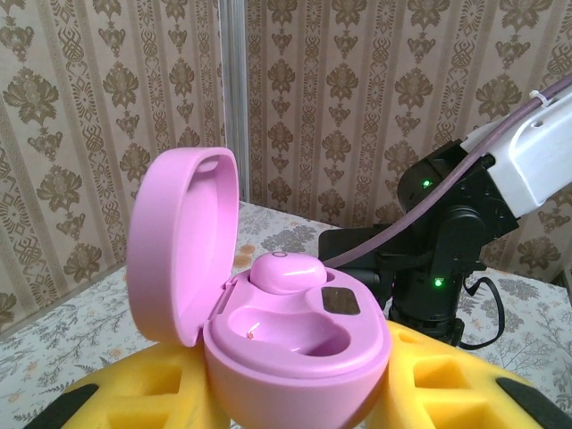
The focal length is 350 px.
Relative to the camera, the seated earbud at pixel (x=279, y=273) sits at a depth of 0.089m.
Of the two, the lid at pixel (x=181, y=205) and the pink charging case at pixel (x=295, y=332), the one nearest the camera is the lid.
